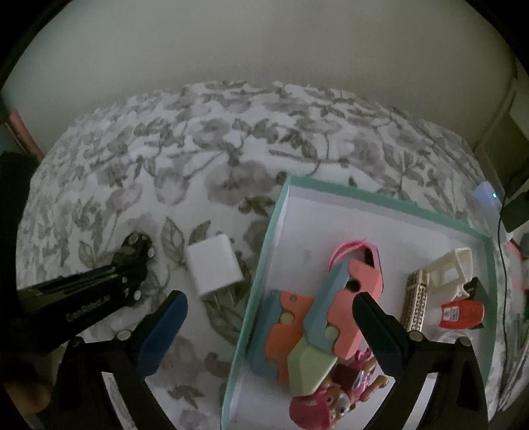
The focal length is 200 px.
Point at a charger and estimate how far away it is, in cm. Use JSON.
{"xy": [215, 268], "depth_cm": 15.2}
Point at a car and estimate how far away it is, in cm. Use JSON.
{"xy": [279, 340], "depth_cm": 13.0}
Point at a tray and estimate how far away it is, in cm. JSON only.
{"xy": [261, 265], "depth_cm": 14.9}
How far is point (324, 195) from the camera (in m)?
0.193
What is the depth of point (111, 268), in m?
0.135
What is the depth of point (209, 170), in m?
0.221
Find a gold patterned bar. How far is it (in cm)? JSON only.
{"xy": [415, 304], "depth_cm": 13.4}
